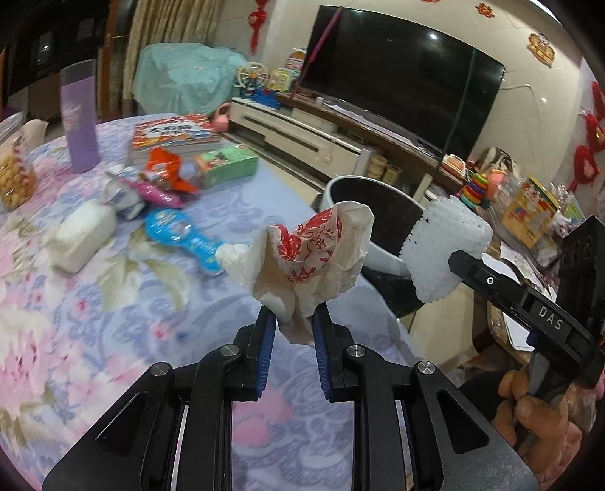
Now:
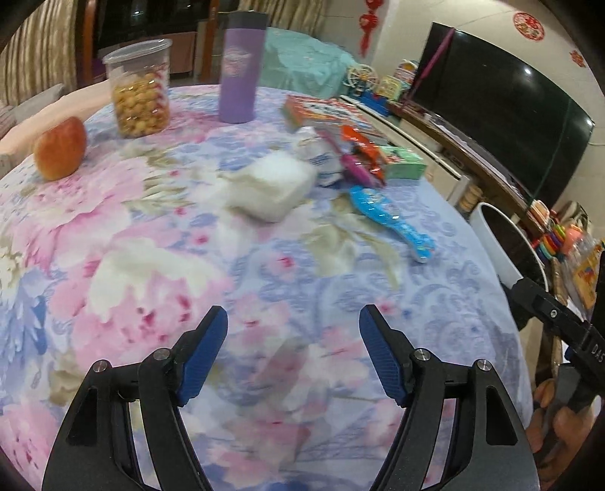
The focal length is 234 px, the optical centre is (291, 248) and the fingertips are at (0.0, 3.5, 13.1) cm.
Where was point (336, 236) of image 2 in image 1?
[122, 271]
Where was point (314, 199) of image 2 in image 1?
[116, 237]
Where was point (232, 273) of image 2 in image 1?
[54, 321]
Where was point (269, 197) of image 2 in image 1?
[62, 254]
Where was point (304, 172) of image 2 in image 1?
[97, 218]
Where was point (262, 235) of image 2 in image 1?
[70, 285]
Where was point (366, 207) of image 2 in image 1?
[154, 232]
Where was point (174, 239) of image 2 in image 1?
[26, 301]
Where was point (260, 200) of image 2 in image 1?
[59, 258]
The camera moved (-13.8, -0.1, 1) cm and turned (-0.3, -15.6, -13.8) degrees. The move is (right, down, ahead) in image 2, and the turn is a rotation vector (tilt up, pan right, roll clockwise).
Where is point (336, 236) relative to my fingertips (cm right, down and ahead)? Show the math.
Match in image 1: (122, 271)
Lens distortion: too large to triangulate
Depth by eye: about 19.4 cm
Right of the camera = (x - centre x) * depth / focal length = (336 - 291) * 19.4 / 234 = 3.7 cm
Down from the camera = (y - centre y) * depth / focal length = (236 - 248) * 19.4 / 234 = -1.0 cm
Offset = (right, down, depth) - fingertips = (3.7, -1.0, 19.4) - (0.0, 3.5, 13.1) = (3.7, -4.5, 6.3) cm
Between the fingers? no
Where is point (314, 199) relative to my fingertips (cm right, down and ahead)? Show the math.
Match in image 1: (116, 237)
Lens distortion: too large to triangulate
Depth by eye: about 22.2 cm
Right of the camera = (x - centre x) * depth / focal length = (314 - 291) * 22.2 / 234 = 2.2 cm
Down from the camera = (y - centre y) * depth / focal length = (199 - 248) * 22.2 / 234 = -4.6 cm
Offset = (right, down, depth) - fingertips = (2.2, -4.6, 22.2) - (0.0, 3.5, 13.1) = (2.2, -8.1, 9.1) cm
Between the fingers? no
